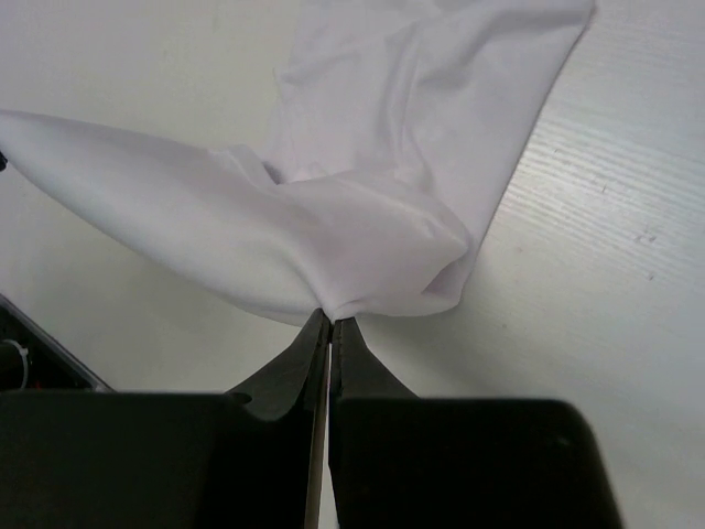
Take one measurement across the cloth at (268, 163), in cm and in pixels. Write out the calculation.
Real size ≈ 28.4 cm
Endpoints: (9, 163), (514, 163)
Apparent size = 514 − 9 = 505 px
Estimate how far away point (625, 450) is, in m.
0.26
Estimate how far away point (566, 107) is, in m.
0.28
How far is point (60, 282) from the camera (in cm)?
49.6
